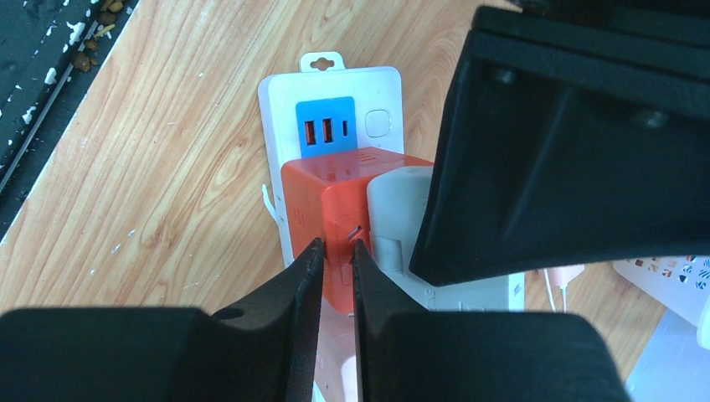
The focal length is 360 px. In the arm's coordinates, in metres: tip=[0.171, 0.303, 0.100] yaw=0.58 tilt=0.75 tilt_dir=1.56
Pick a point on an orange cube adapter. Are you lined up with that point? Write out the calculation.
Orange cube adapter: at (326, 179)
Spot straight below the gripper: (289, 208)
Offset right in the picture ≈ -0.002 m
Offset up in the picture ≈ 0.028 m
Picture right, in the arm's axes = (cos(yaw), sin(yaw)) = (cos(0.58), sin(0.58)) = (0.836, 0.548)
Picture up, in the arm's axes = (-sin(yaw), cos(yaw)) = (-0.548, 0.836)
Move = offset right · picture right + offset up · picture up = -0.002 · (0.836, 0.548) + 0.028 · (-0.548, 0.836) = (-0.017, 0.022) m
Goal = tip + move = (0.171, 0.303) + (-0.017, 0.022) = (0.154, 0.325) m
Length of the move = √((-0.017)² + 0.022²) = 0.028 m
Lined up (within 0.02 m)? 0.028 ≥ 0.02, so no
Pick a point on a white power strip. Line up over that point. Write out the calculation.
White power strip: at (371, 84)
Spot straight below the gripper: (289, 208)
Offset right in the picture ≈ 0.044 m
Offset up in the picture ≈ 0.067 m
Picture right, in the arm's axes = (cos(yaw), sin(yaw)) = (cos(0.58), sin(0.58)) = (0.836, 0.548)
Picture up, in the arm's axes = (-sin(yaw), cos(yaw)) = (-0.548, 0.836)
Move = offset right · picture right + offset up · picture up = 0.044 · (0.836, 0.548) + 0.067 · (-0.548, 0.836) = (0.000, 0.080) m
Goal = tip + move = (0.171, 0.303) + (0.000, 0.080) = (0.171, 0.383) m
Length of the move = √(0.000² + 0.080²) = 0.080 m
Lined up to begin with (within 0.02 m)? 0.080 ≥ 0.02, so no
